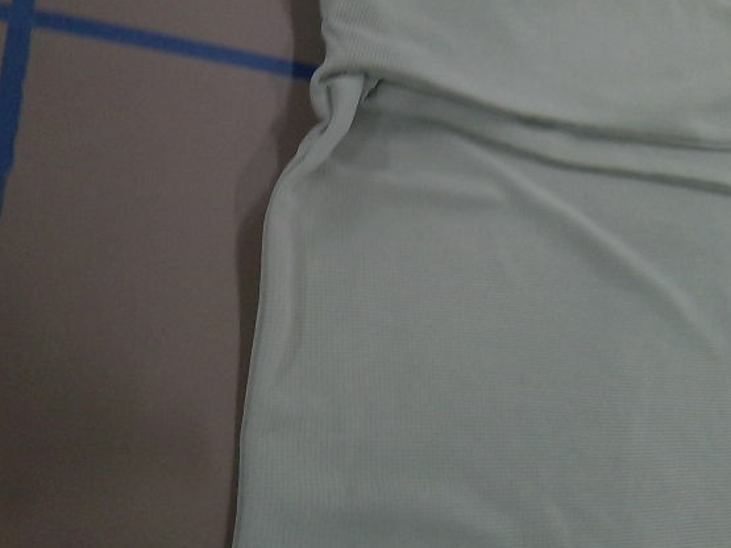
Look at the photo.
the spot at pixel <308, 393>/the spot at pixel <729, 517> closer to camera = spot at pixel <308, 393>
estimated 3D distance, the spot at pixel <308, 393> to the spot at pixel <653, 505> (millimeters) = 174
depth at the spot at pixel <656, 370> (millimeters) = 302
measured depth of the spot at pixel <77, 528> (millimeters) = 205
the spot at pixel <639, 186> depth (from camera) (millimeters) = 331
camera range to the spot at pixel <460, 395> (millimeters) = 261
